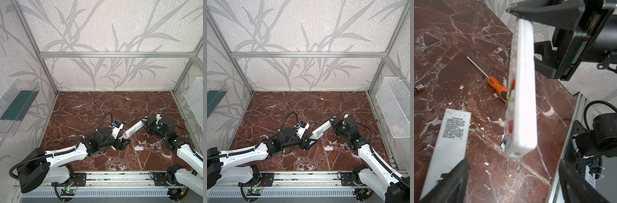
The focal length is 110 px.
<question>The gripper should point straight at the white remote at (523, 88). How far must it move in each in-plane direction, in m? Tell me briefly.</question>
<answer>0.008m right and 0.060m up in the gripper's frame.</answer>
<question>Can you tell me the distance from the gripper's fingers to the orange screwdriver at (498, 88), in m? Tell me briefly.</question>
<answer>Around 0.239m, I'd say.</answer>
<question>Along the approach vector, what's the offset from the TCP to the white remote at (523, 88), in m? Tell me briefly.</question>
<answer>Around 0.013m to go.</answer>
